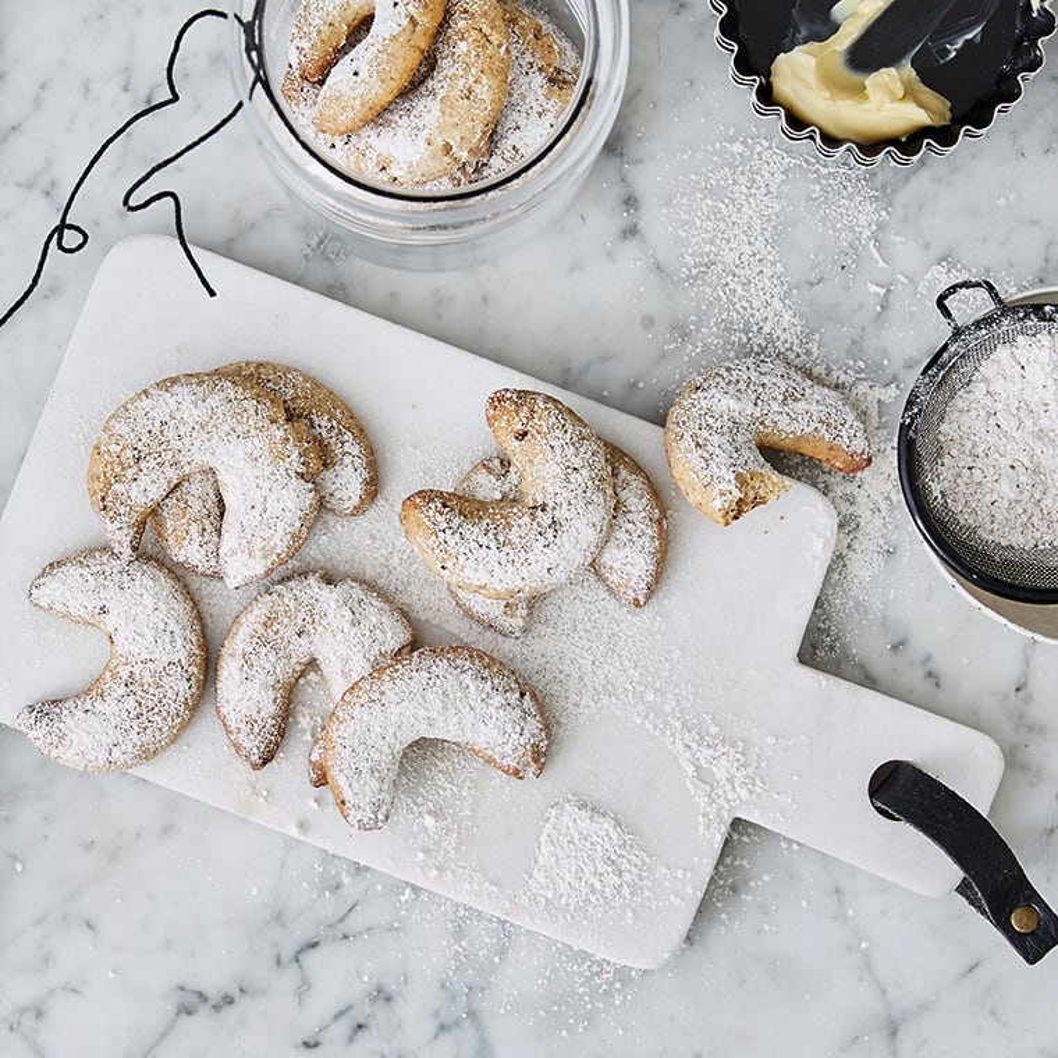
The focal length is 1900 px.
(1) what's the real distance the cutting board handle hole at column 877, row 785 to the crescent cookie at column 219, row 447
Solution: 23.3 centimeters
(2) Is the breadth of the crescent cookie at column 219, row 447 smaller than 5 centimeters?
Solution: no
(3) I'm curious how wide the powdered sugar pile at column 589, row 865 is.
Solution: 4.1 centimeters
(4) Confirm or deny: the sieve black handle at column 962, row 287 is wider than 3.1 centimeters.
Solution: no
(5) how long is the cutting board handle hole at column 877, row 785 actually, not in the image
Solution: 1.7 centimeters
(6) What depth would a depth sensor at the camera report for the crescent cookie at column 219, row 447?
Solution: 58.3 centimeters
(7) The sieve black handle at column 962, row 287 is how far from the powdered sugar pile at column 589, row 865?
Solution: 21.7 centimeters
